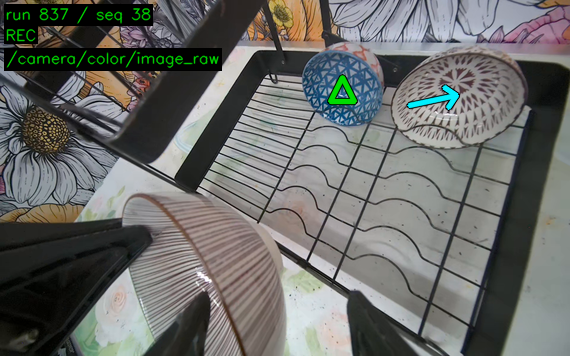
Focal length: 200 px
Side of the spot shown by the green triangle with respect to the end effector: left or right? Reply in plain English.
The spot shown by the green triangle is positioned to the gripper's right.
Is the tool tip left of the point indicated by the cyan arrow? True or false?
true
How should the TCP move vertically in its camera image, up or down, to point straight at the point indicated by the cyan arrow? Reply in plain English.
Pointing the TCP at the point indicated by the cyan arrow means moving it in the image up.
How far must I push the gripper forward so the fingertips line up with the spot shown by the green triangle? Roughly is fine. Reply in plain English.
In the pointing direction, the distance still to close between the jaws and the spot shown by the green triangle is 29 centimeters.
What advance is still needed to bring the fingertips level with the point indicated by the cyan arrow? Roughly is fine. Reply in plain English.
Along where the gripper points, the separation between its tips and the point indicated by the cyan arrow is 20 centimeters.
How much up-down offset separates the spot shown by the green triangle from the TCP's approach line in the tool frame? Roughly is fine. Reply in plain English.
The vertical component of the spot shown by the green triangle's offset from the gripper axis, in the wrist image, is 8 centimeters up.
